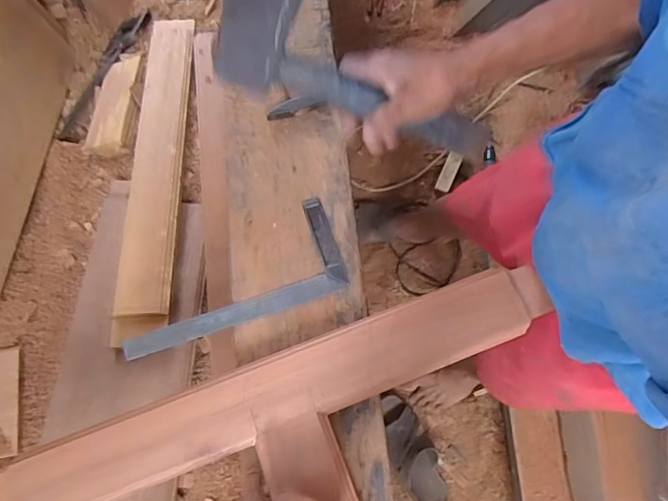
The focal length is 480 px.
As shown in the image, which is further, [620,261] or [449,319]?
[449,319]

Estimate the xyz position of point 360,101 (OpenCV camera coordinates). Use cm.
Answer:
(2.9, -16.5, 53.1)

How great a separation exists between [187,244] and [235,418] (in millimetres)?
404

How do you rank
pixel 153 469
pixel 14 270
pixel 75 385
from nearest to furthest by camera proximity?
pixel 153 469
pixel 75 385
pixel 14 270

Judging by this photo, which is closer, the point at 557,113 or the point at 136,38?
the point at 136,38

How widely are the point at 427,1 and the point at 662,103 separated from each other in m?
1.512

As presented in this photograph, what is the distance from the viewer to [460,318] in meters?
0.582

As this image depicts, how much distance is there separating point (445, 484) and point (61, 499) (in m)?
0.933

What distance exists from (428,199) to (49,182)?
3.114 ft

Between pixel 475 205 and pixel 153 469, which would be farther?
pixel 475 205

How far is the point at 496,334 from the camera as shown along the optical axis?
57.9cm

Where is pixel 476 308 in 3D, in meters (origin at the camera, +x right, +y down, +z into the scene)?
(0.174, 0.071, 0.587)

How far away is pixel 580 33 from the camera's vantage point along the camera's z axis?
1.460ft

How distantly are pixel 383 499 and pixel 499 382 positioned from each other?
341 mm

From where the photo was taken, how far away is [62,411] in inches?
27.64

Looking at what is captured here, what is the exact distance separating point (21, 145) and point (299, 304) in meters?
0.631

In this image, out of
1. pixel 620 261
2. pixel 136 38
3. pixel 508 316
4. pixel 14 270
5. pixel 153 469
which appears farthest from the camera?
pixel 136 38

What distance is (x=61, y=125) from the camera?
0.975m

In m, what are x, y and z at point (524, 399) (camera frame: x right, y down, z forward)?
(0.306, 0.240, 0.768)

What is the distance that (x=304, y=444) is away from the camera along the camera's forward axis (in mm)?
551

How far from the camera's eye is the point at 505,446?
118.6 centimetres

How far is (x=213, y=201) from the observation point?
0.910 m

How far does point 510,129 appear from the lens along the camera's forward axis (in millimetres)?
1417
